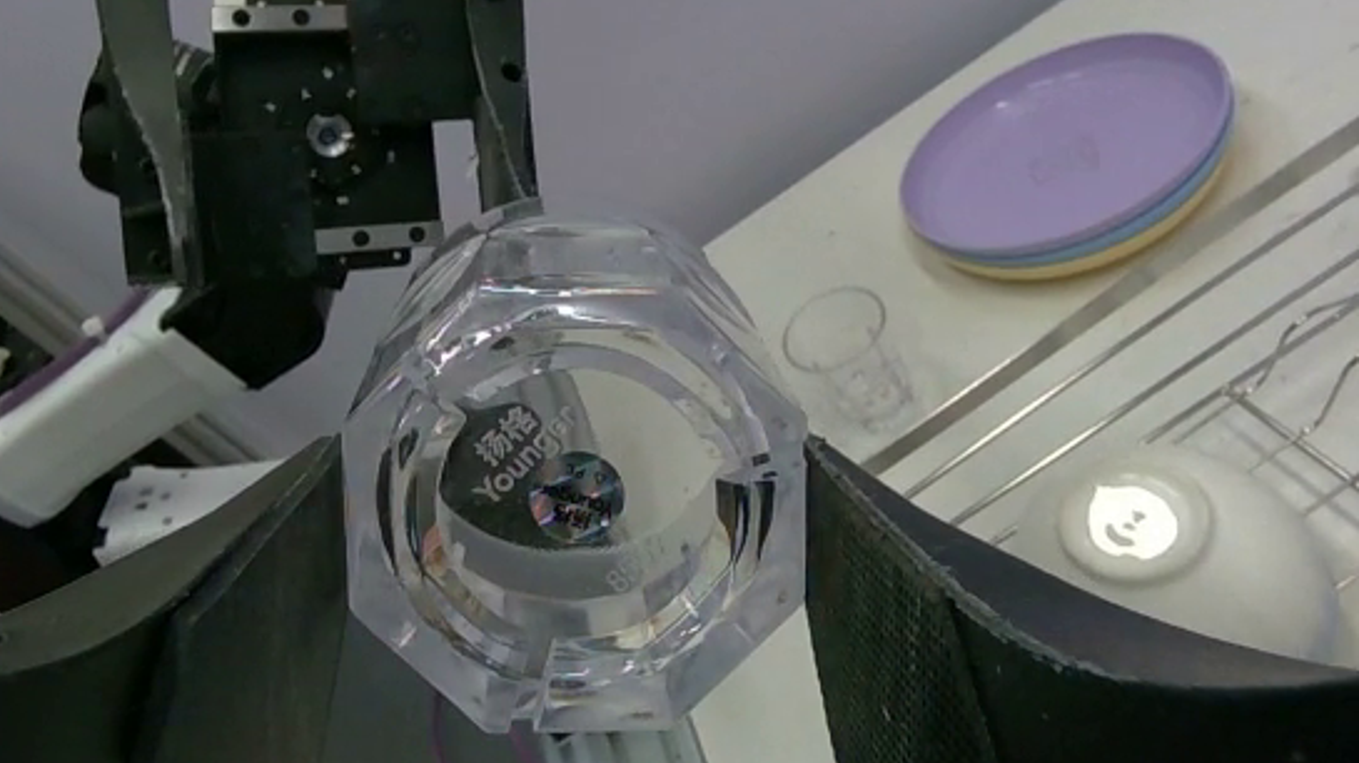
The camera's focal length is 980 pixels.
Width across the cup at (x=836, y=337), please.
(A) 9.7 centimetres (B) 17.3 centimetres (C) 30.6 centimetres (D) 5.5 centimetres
D
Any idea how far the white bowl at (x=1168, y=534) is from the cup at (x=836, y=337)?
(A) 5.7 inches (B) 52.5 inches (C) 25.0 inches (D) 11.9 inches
D
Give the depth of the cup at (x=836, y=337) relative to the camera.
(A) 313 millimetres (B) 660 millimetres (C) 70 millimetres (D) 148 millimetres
B
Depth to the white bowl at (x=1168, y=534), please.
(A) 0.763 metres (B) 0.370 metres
B
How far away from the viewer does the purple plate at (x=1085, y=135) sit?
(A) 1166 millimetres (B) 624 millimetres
B
